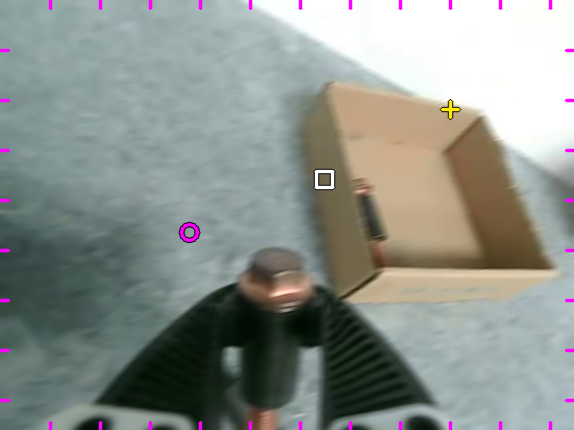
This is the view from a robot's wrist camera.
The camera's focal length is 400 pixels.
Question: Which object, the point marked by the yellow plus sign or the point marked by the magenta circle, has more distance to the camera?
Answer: the point marked by the yellow plus sign

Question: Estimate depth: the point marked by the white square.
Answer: 285 millimeters

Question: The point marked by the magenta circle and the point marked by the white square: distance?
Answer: 100 millimeters

